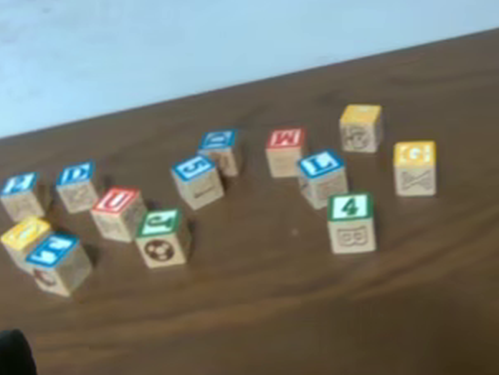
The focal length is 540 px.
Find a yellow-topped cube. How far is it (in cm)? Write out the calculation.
Pixel: (361, 119)
Endpoints: (361, 104), (361, 151)
Size in the image = 151 - 104 = 47 px
Actual size ≈ 4.1 cm
Depth = focal length × actual size / size in the image = 540 × 4.1 / 47 = 47.1 cm
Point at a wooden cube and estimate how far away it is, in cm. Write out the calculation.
Pixel: (162, 238)
Endpoints: (164, 210), (164, 266)
Size in the image = 266 - 210 = 56 px
Actual size ≈ 4.1 cm
Depth = focal length × actual size / size in the image = 540 × 4.1 / 56 = 39.5 cm
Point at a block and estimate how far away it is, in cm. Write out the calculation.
Pixel: (351, 210)
Endpoints: (349, 193), (354, 251)
Size in the image = √((354 - 349)² + (251 - 193)²) = 58 px
Actual size ≈ 4.0 cm
Depth = focal length × actual size / size in the image = 540 × 4.0 / 58 = 37.2 cm
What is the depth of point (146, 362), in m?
0.330
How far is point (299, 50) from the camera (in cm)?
61.6
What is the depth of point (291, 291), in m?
0.357
